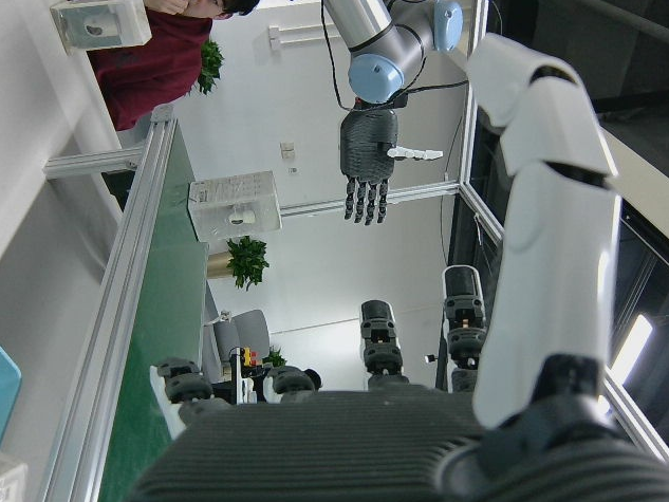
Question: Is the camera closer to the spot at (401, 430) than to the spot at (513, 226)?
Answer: Yes.

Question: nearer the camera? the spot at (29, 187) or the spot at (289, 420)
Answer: The spot at (289, 420) is in front.

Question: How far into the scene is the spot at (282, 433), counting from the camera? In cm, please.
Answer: About 17.2 cm.

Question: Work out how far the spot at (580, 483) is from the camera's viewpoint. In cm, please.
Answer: It's roughly 9.6 cm from the lens.

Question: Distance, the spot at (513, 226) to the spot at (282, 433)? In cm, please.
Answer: Just about 11.9 cm.

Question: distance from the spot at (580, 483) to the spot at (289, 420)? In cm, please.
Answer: ~10.5 cm

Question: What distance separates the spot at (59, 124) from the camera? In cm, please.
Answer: It's about 111.5 cm away.

